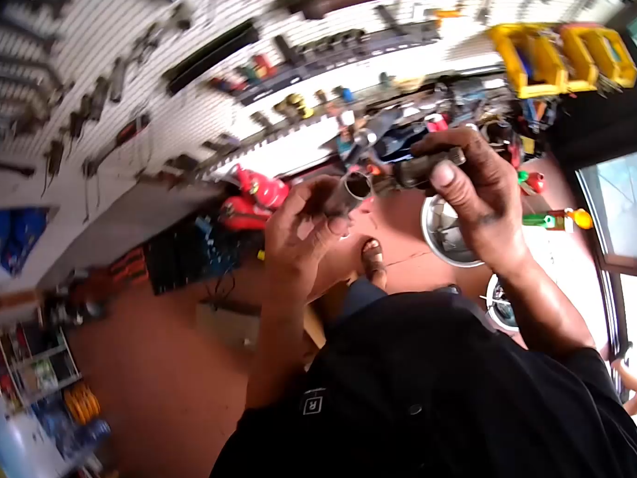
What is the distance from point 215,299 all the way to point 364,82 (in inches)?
39.68

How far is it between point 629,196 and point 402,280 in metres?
1.480

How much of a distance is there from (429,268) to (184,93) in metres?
1.141

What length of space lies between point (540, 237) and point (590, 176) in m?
0.471

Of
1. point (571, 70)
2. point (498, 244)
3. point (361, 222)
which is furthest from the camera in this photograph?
point (361, 222)

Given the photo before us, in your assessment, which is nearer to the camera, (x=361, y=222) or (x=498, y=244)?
(x=498, y=244)

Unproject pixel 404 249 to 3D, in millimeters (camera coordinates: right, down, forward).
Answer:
(392, 49, 1262)

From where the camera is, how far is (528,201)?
1.093 metres

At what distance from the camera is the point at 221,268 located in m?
1.207

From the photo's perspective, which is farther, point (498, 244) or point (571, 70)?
point (571, 70)

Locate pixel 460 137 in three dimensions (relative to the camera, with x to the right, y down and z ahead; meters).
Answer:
(0.097, -0.074, 0.175)

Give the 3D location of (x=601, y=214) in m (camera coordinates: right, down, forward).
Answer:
(1.493, -0.159, 0.955)

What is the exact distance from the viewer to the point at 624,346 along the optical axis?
0.911 metres

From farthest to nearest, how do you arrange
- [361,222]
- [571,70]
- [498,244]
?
[361,222] > [571,70] > [498,244]

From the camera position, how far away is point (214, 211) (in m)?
1.159

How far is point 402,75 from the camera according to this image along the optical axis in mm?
627

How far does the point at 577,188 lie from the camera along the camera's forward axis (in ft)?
3.390

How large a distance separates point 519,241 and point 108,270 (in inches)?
74.61

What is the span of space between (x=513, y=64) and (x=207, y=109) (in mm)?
672

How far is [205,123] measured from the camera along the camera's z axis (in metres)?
0.606

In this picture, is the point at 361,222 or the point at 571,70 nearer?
the point at 571,70

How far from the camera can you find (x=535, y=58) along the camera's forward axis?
0.408 meters

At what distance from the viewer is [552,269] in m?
1.144
